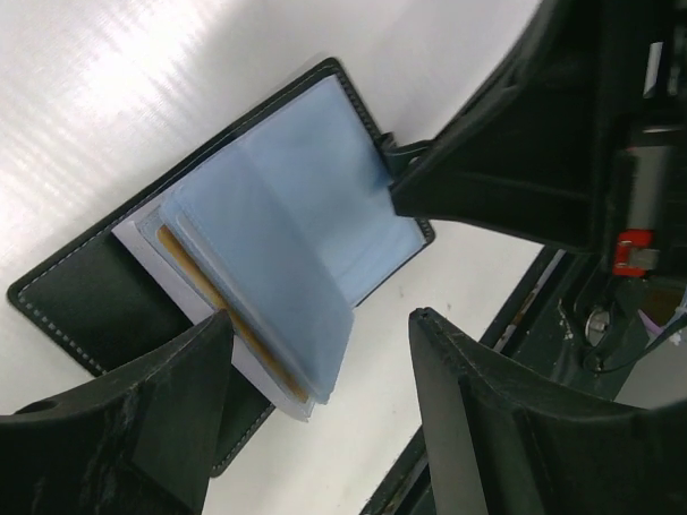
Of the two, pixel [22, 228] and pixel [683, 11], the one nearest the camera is pixel [683, 11].
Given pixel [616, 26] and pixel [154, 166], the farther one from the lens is pixel [154, 166].
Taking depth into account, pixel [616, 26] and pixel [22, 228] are 18.4 cm apart.
